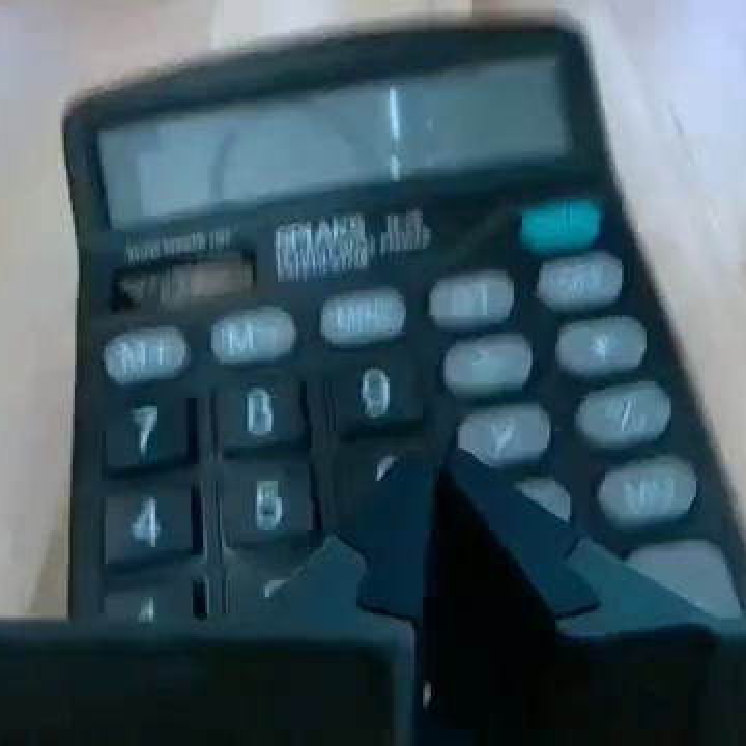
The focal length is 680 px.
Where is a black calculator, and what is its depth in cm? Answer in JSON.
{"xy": [369, 297], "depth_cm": 12.6}
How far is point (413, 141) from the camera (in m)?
0.137
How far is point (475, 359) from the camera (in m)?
0.120
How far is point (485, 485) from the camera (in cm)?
9.0
